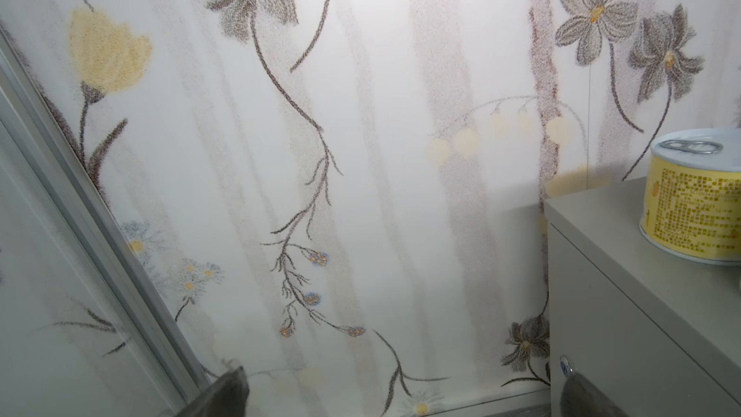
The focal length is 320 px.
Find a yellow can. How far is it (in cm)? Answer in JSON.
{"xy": [709, 171], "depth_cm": 18.8}
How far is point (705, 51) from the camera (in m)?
0.379
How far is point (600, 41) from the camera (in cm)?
36.6
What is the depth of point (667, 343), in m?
0.193
